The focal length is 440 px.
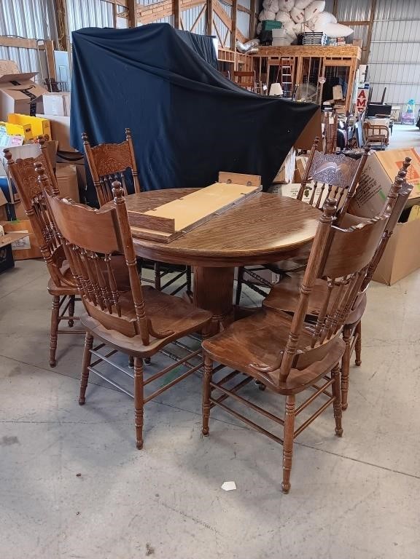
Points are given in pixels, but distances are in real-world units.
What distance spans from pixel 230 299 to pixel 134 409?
811mm

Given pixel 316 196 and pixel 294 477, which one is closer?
pixel 294 477

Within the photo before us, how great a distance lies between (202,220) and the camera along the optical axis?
2025 millimetres

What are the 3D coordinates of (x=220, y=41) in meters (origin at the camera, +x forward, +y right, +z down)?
(10.42, 0.25, -5.67)

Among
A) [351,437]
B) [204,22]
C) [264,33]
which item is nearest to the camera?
[351,437]

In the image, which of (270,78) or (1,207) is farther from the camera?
(270,78)

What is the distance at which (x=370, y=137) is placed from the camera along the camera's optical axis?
8719 mm

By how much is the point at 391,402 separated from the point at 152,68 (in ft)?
8.81

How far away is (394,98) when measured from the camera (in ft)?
50.5

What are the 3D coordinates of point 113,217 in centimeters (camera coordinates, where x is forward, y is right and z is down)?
(138, -30, -20)

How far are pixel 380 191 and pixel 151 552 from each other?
110 inches

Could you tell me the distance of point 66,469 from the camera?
173cm

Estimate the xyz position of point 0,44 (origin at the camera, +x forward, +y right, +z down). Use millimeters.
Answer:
(4656, -2229, -2501)

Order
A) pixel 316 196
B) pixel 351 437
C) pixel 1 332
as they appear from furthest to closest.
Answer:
pixel 316 196 → pixel 1 332 → pixel 351 437

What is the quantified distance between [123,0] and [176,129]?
479cm

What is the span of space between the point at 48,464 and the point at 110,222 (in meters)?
1.04

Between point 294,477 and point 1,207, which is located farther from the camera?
point 1,207

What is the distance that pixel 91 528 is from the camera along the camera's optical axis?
1.50 meters

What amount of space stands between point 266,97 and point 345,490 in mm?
2614

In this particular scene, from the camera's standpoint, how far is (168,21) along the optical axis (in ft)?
26.1

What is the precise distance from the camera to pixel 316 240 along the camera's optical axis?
1.26m

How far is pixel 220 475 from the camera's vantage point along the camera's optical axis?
1.72 meters

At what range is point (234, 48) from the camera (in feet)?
37.1
